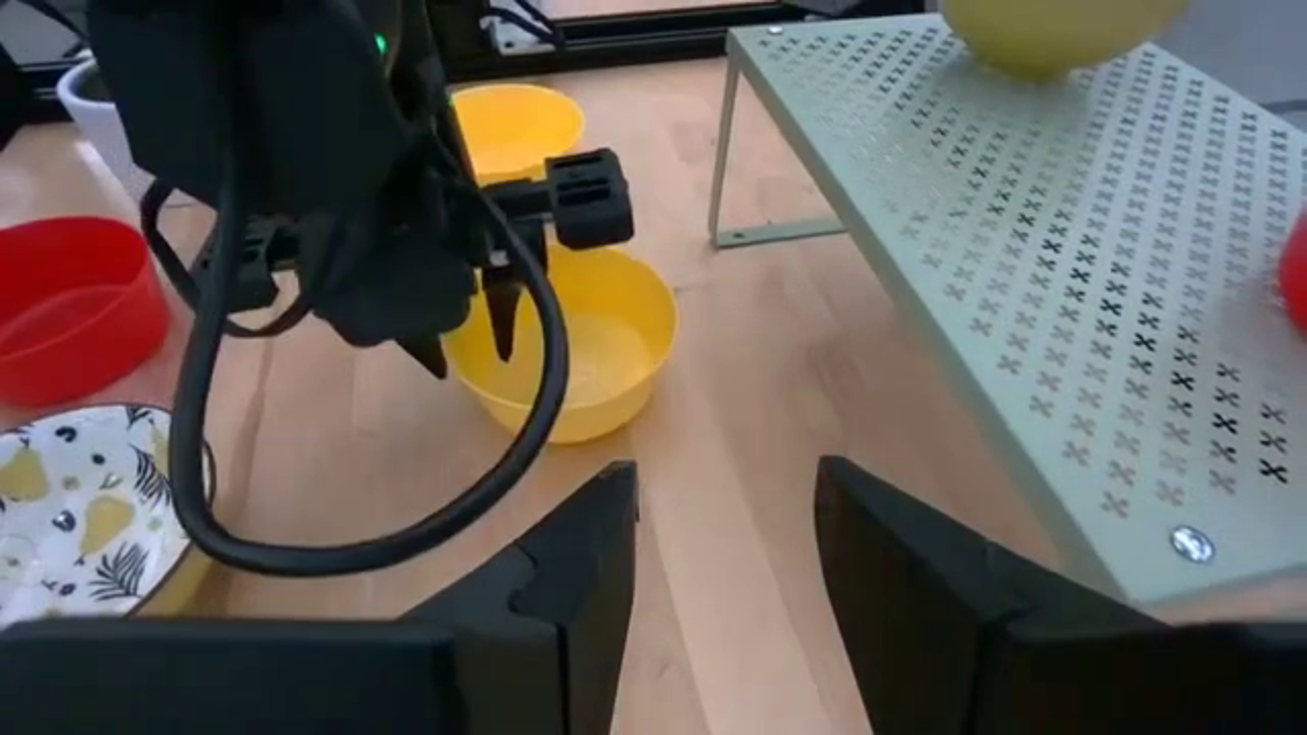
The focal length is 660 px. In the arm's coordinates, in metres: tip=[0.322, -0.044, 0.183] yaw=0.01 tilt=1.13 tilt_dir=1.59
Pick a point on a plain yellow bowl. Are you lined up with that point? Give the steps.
Plain yellow bowl: pixel (615, 297)
Spot straight below the gripper: below the image
Gap right in the image: about -0.036 m
Gap up in the image: about 0.229 m
Image right, in the arm's axes = (cos(yaw), sin(yaw)) = (cos(0.01), sin(0.01)) = (1.000, 0.010)
Image up, in the arm's axes = (-sin(yaw), cos(yaw)) = (-0.010, 1.000)
Move = gap right * image right + gap up * image up = -0.036 * (1.000, 0.010) + 0.229 * (-0.010, 1.000) = (-0.038, 0.229) m
Target = tip + move = (0.322, -0.044) + (-0.038, 0.229) = (0.284, 0.185) m
Distance to move = sqrt((-0.038)^2 + 0.229^2) = 0.232 m
Lined up (within 0.02 m)? 0.232 >= 0.02, so no
